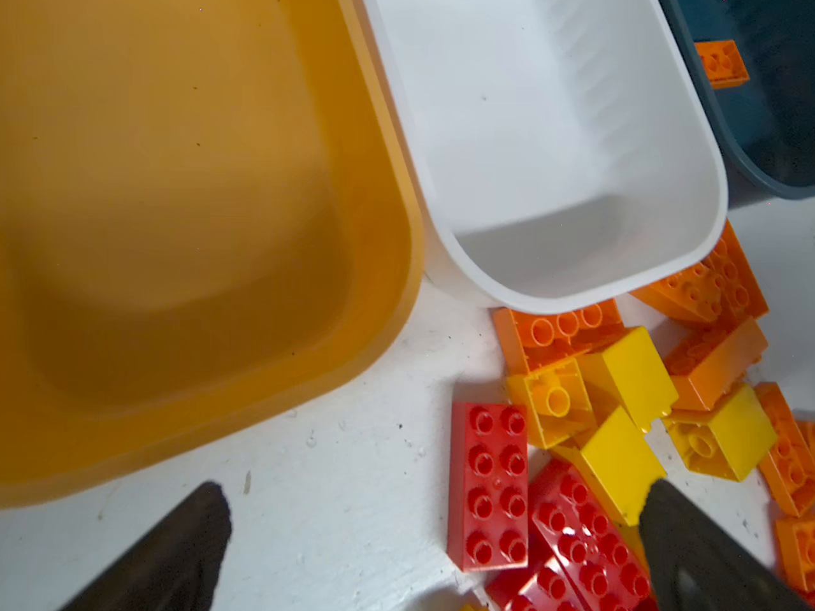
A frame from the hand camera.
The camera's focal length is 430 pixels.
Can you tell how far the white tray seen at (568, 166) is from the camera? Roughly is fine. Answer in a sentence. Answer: It's roughly 27 centimetres from the lens.
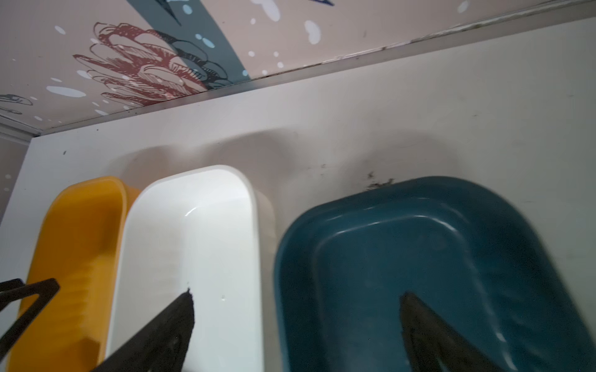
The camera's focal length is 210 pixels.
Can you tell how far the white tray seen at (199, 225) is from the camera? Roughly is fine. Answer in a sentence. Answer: It's roughly 27 centimetres from the lens.
